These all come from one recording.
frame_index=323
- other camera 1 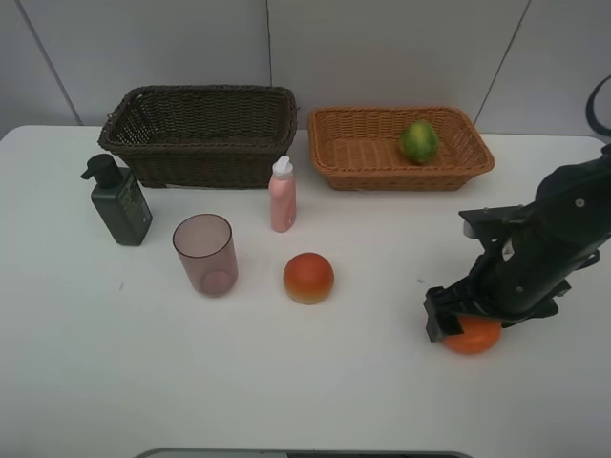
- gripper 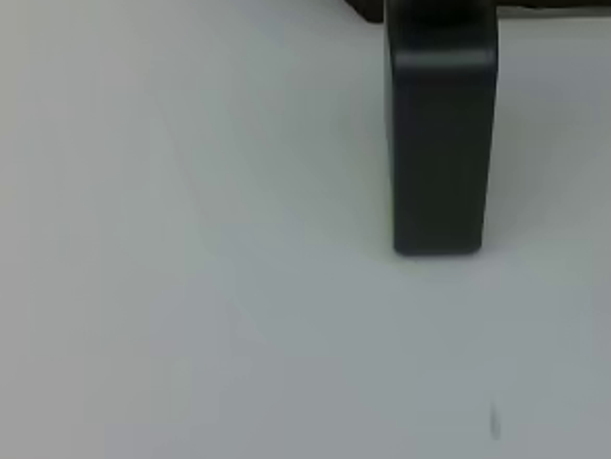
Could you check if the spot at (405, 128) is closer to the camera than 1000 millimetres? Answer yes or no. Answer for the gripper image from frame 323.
yes
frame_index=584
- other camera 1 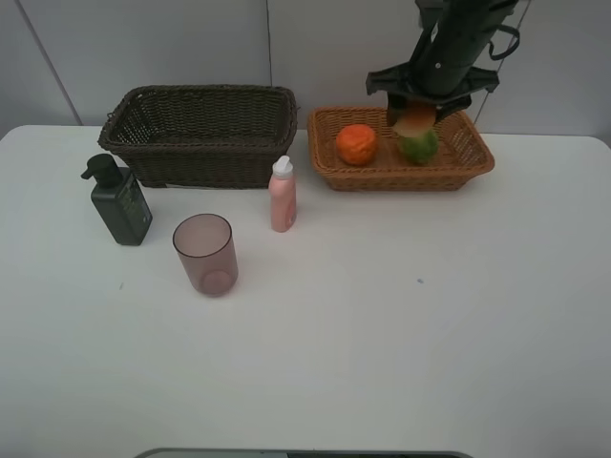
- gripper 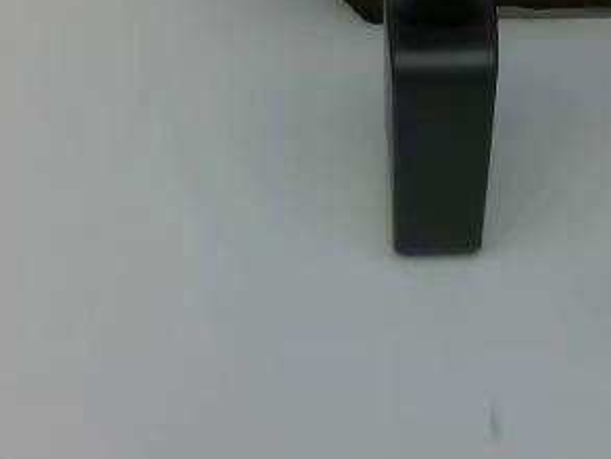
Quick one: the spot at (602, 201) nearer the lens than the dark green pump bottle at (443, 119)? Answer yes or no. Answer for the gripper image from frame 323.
no
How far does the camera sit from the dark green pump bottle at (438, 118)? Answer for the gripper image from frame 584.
399 millimetres
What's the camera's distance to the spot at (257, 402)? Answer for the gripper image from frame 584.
430 millimetres
